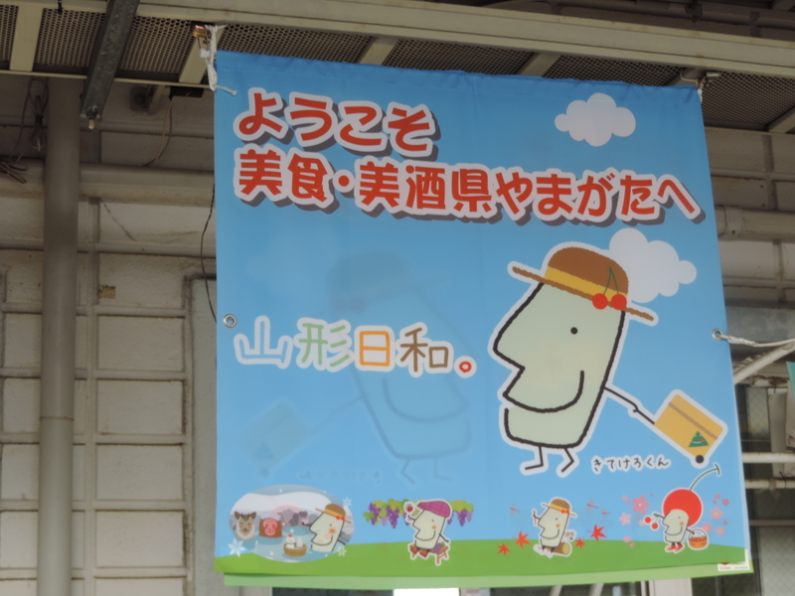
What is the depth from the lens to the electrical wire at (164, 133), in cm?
540.9
